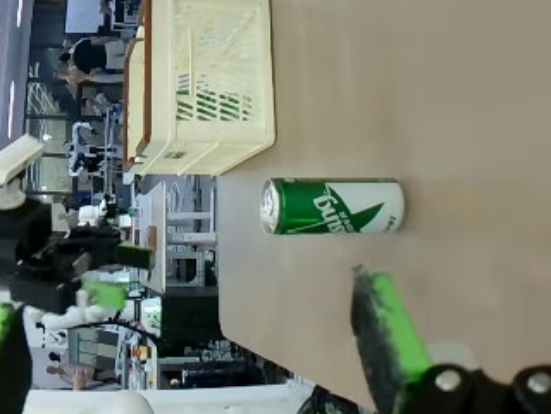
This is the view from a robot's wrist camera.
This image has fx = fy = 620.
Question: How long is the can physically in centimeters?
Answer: roughly 14.0 cm

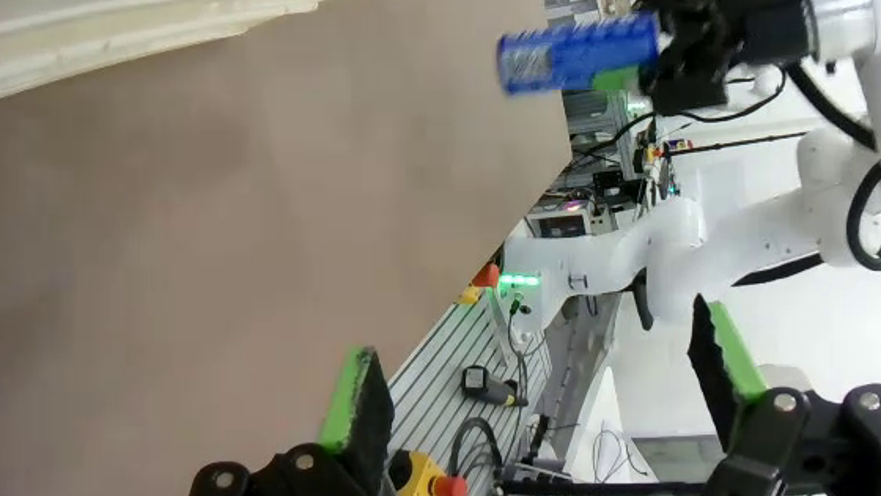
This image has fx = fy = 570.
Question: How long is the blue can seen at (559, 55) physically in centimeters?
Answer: roughly 13.3 cm

